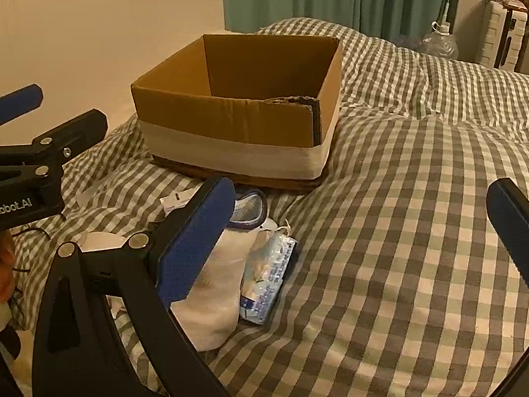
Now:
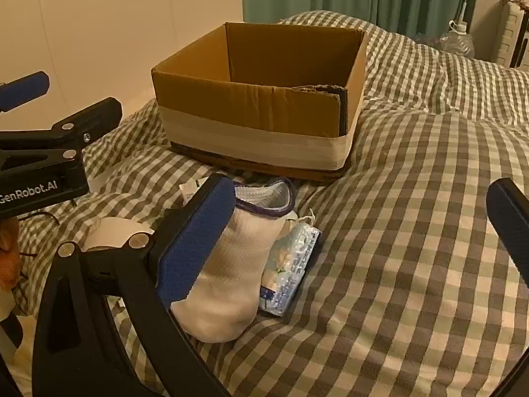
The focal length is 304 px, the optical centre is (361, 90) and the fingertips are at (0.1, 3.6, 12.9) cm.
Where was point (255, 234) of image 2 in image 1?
[226, 246]
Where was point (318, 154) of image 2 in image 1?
[294, 164]
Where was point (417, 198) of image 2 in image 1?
[389, 206]
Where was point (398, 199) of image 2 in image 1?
[371, 208]
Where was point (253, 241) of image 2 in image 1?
[225, 252]
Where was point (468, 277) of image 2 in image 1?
[441, 284]
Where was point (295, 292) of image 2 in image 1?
[274, 301]
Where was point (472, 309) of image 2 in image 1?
[444, 317]
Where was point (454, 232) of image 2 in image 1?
[426, 240]
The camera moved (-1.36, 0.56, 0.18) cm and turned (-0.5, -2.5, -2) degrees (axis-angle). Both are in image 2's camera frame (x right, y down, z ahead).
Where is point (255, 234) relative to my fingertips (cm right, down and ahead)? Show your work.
In image 1: (226, 246)
Lens distortion: too large to triangulate
Depth ≈ 14.2 cm
Right of the camera ≈ -5.7 cm
Down from the camera ≈ 7.7 cm
Offset = (right, down, depth) - fingertips = (-5.7, 7.7, 14.2) - (0.1, 3.6, 12.9) = (-5.8, 4.1, 1.3) cm
Is that point where the fingertips would close? no
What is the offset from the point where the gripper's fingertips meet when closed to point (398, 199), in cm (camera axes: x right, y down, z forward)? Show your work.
In image 1: (371, 208)
Lens distortion: too large to triangulate
Depth ≈ 21.1 cm
Right of the camera ≈ 2.7 cm
Down from the camera ≈ 8.0 cm
Offset = (right, down, depth) - fingertips = (2.7, 8.0, 21.1) - (0.1, 3.6, 12.9) = (2.6, 4.4, 8.2) cm
Is that point where the fingertips would close? no
